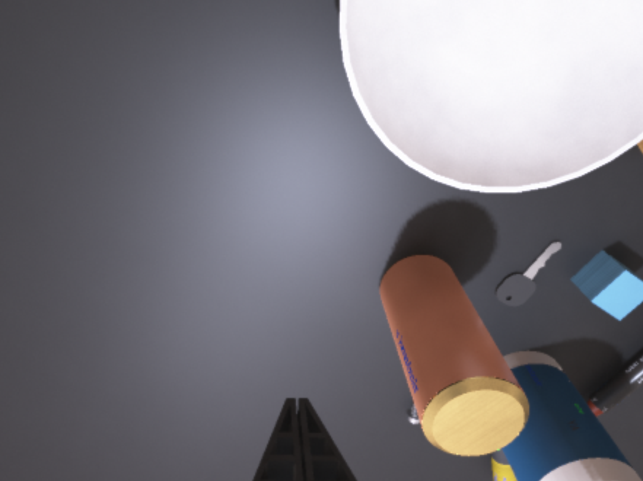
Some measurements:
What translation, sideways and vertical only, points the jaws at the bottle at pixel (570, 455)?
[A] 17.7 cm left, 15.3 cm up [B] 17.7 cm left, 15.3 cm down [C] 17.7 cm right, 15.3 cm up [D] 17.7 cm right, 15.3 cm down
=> [D]
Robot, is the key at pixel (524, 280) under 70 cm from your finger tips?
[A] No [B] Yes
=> [B]
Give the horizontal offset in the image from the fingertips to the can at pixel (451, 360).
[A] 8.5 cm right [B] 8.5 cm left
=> [A]
